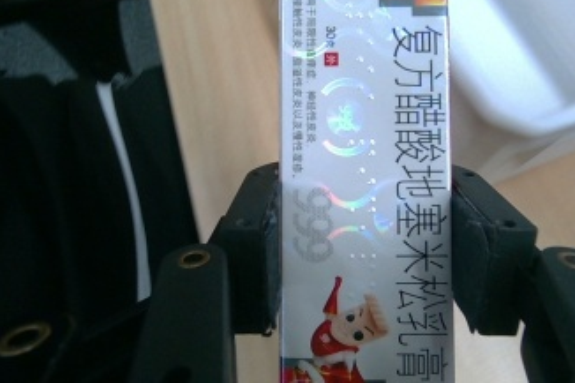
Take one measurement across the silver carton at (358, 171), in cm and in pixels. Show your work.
Physical size ≈ 4.0 cm
Opposite edges: (279, 172), (450, 170)
Apparent size = sqrt((450 - 279)^2 + (172 - 170)^2) = 171 px
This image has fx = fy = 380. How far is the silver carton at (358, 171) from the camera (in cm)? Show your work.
Depth = focal length * physical size / apparent size = 380 * 4.0 / 171 = 8.9 cm
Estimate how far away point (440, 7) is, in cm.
9.0
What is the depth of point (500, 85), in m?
0.296
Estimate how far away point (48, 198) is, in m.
0.312
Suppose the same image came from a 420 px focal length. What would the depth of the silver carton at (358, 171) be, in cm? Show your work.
Depth = focal length * physical size / apparent size = 420 * 4.0 / 171 = 9.8 cm
